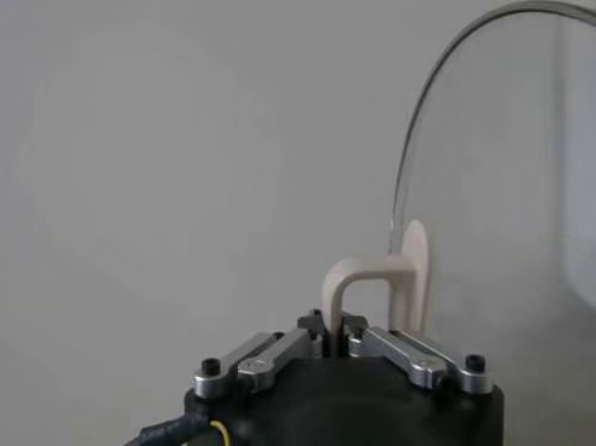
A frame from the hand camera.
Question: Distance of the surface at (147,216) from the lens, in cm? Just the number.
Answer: 60.1

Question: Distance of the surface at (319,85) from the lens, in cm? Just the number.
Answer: 51.3

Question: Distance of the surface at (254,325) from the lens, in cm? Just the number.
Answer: 63.9

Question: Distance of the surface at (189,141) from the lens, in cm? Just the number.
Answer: 55.7

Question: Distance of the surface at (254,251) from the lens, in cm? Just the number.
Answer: 59.8

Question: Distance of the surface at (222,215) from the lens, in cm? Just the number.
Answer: 58.5

